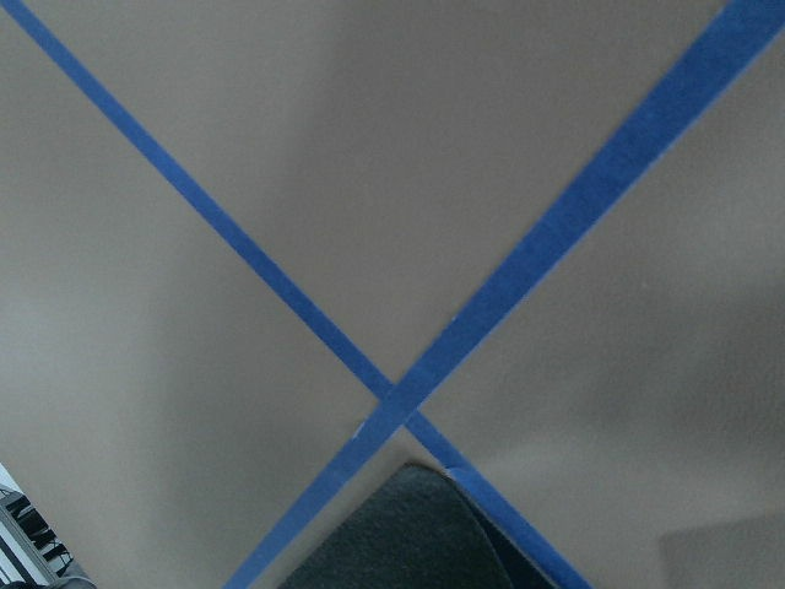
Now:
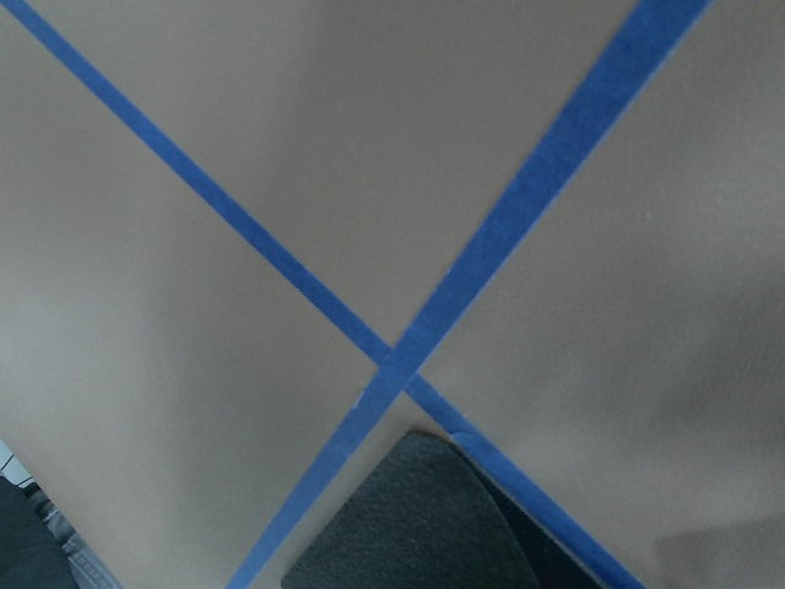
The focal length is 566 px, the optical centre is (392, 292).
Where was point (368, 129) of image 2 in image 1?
[384, 183]
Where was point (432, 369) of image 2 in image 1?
[432, 408]
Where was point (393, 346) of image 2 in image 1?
[395, 383]
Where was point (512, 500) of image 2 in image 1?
[502, 533]
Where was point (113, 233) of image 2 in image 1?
[121, 255]
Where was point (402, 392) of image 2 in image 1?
[402, 426]
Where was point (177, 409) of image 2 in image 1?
[173, 426]
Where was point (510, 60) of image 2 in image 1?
[523, 136]
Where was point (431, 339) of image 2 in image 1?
[433, 379]
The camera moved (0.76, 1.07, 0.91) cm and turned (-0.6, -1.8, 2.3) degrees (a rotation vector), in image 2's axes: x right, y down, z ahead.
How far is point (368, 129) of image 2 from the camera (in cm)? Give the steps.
Same point in image 1: (384, 183)
Lens distortion: small
Without the rotation = (384, 183) rotated by (0.6, 1.8, -2.3) degrees = (397, 177)
Disparity in y = 177 − 129 = 48 px
Pixels from centre = 177 − 292 = -115 px
Depth = (focal length × move down − pixels from centre × move ahead) ÷ disparity = (566 × 1.07 − (-115) × 0.91) ÷ 48 = (605.62 − (-104.65)) ÷ 48 = 710.27 ÷ 48 = 14.8 cm
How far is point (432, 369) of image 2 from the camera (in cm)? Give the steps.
Same point in image 1: (432, 408)
Lens distortion: small
Without the rotation = (432, 408) rotated by (0.6, 1.8, -2.3) degrees = (454, 400)
Disparity in y = 400 − 369 = 31 px
Pixels from centre = 400 − 292 = 108 px
Depth = (focal length × move down − pixels from centre × move ahead) ÷ disparity = (566 × 1.07 − 108 × 0.91) ÷ 31 = (605.62 − 98.28) ÷ 31 = 507.34 ÷ 31 = 16.4 cm
